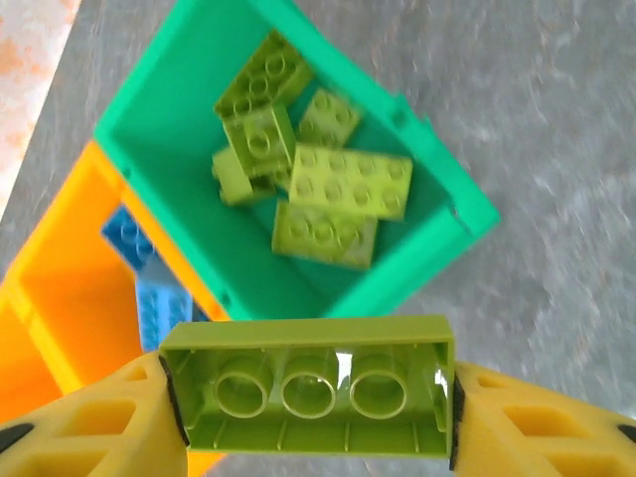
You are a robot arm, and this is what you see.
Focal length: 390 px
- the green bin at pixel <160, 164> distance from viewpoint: 22.3 centimetres.
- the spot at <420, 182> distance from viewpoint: 22.1 centimetres.
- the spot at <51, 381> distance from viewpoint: 33.2 centimetres.
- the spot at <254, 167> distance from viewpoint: 23.2 centimetres.
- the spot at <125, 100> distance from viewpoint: 20.5 centimetres.
